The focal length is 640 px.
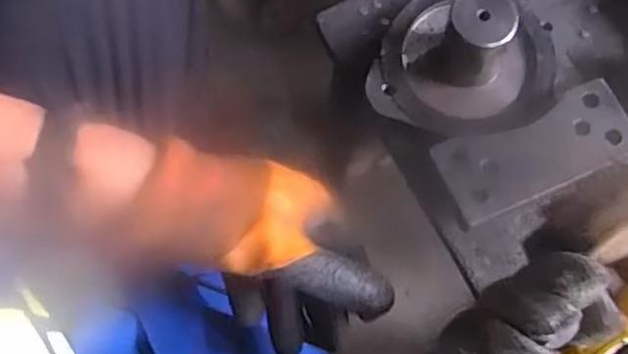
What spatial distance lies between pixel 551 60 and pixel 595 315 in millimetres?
300

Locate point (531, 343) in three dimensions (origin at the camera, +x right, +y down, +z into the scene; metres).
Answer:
(0.088, 0.067, 0.251)

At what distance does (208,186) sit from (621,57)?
396 millimetres

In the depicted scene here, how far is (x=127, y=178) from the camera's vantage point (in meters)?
0.302

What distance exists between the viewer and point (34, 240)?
0.976ft

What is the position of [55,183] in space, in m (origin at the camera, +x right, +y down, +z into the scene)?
(-0.117, 0.003, 0.299)

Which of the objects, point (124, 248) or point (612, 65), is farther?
point (612, 65)

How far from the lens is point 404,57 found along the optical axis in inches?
19.97

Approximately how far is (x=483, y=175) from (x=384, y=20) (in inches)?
6.89

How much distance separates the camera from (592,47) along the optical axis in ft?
1.756

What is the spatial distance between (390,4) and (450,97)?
0.349ft

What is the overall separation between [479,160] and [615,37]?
0.635 ft

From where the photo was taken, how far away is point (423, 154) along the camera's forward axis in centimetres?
49.2

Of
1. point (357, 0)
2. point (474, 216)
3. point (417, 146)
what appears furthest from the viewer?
point (357, 0)

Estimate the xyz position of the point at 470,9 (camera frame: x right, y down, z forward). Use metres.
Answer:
(0.113, -0.121, 0.455)

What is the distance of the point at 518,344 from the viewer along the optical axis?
25.3cm

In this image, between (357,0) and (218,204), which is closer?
(218,204)

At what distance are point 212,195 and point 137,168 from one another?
0.036m

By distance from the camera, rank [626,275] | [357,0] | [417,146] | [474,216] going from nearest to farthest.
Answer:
[626,275] → [474,216] → [417,146] → [357,0]

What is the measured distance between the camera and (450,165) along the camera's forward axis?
0.454 meters

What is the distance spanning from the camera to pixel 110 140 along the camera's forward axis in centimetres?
30.4

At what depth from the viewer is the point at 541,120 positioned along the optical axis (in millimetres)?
463
